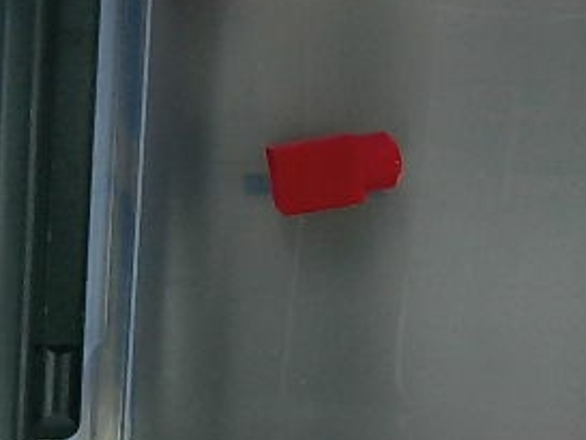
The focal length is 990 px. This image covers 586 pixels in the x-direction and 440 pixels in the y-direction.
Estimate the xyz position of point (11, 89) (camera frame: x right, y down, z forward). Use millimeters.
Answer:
(-84, -39, 290)

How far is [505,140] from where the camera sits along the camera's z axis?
0.488m

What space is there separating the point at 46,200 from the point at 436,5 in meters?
0.243

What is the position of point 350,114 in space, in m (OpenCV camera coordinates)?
(0.027, -0.050, 0.477)

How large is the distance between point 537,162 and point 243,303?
0.154m

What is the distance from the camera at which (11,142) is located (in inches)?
11.51

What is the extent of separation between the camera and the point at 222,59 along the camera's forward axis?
466 mm

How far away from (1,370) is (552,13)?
1.024 ft

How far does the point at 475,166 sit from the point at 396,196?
0.131 feet

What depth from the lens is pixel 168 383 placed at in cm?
48.5

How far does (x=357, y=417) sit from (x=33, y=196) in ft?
0.822

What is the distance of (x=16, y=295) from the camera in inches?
11.83

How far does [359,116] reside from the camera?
47.8cm

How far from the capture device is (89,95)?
0.302 meters

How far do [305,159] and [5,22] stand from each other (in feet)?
0.615

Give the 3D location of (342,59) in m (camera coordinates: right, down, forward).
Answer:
(0.023, -0.076, 0.473)

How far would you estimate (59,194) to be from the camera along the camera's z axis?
1.002 feet

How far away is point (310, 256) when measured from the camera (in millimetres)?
484
